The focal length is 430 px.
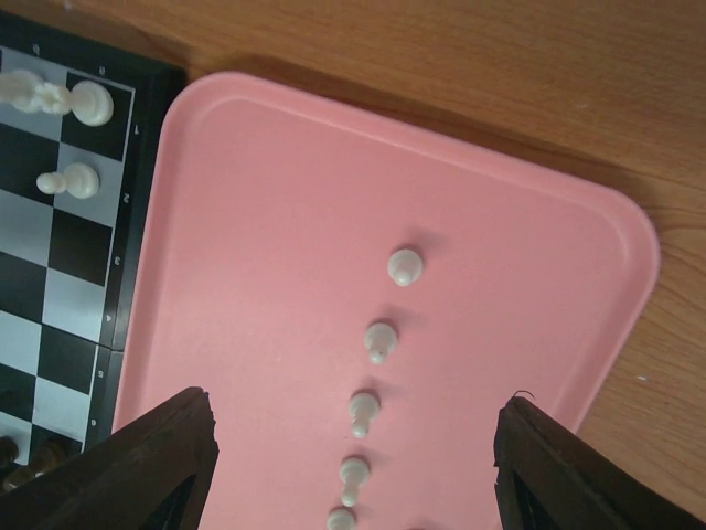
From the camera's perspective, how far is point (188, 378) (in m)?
0.234

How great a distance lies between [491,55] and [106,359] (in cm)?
23.5

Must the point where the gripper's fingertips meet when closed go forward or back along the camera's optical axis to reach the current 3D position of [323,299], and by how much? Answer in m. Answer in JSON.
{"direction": "forward", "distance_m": 0.116}

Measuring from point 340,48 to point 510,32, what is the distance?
70 mm

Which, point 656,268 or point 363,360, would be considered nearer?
point 656,268

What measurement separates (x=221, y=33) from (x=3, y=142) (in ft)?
0.378

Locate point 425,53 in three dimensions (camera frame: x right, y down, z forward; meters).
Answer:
(0.030, -0.088, 0.181)

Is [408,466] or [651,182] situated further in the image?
[408,466]

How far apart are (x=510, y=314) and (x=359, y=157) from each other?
0.327 ft

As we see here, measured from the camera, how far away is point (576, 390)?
7.93 inches

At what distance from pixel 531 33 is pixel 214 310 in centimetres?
19.1

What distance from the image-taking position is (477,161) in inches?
7.22

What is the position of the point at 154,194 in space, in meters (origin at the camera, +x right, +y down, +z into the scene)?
(-0.092, -0.032, 0.200)

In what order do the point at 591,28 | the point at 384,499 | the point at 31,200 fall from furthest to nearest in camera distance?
the point at 384,499, the point at 31,200, the point at 591,28

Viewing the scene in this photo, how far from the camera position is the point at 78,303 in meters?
0.217

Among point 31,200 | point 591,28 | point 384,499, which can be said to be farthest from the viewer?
point 384,499

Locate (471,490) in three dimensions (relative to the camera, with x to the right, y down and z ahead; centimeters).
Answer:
(6.2, 11.9, 22.6)

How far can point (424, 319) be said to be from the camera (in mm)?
206

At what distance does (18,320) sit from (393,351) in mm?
197

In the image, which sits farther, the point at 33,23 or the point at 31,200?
the point at 31,200

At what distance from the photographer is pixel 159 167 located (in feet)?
0.642

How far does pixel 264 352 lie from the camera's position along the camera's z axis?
22.3 centimetres

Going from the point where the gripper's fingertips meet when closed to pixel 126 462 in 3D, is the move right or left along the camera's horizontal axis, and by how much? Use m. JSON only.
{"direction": "left", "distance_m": 0.033}

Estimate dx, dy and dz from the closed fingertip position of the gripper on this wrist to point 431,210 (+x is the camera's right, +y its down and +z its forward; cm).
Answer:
(3.4, -5.8, 9.8)

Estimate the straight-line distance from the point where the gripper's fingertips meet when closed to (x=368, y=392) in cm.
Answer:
12.9

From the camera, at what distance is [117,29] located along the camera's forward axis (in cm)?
19.7

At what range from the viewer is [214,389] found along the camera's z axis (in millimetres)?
233
